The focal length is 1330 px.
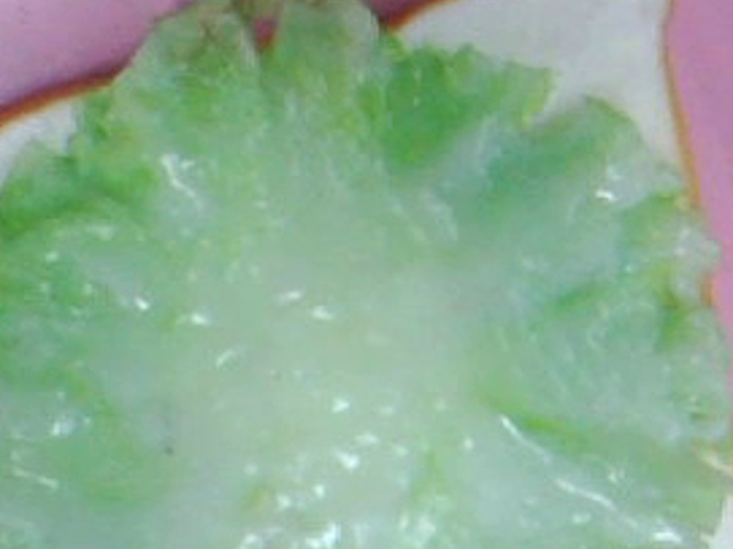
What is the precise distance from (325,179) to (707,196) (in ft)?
0.205

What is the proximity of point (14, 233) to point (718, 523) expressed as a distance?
0.104 meters

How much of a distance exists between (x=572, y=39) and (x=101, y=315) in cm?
7.4

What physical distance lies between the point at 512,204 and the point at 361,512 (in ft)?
0.153

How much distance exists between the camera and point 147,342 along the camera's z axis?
0.580 feet

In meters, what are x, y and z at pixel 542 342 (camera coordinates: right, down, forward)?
(0.024, 0.009, 0.182)

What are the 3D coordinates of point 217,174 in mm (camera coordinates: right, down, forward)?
(-20, -13, 174)

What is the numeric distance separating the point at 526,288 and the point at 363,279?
2.2 cm

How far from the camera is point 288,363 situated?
0.587 ft

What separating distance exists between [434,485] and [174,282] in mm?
45

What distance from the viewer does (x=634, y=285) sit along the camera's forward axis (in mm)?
183

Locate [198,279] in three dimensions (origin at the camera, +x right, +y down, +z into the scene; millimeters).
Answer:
(-22, 1, 176)

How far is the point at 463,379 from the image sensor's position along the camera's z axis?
0.182m

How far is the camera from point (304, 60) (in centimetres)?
17.6

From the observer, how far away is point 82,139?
6.85 inches

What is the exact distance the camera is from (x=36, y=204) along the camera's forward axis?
17.5cm

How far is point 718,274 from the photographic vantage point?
204 millimetres

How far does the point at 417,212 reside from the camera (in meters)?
0.179
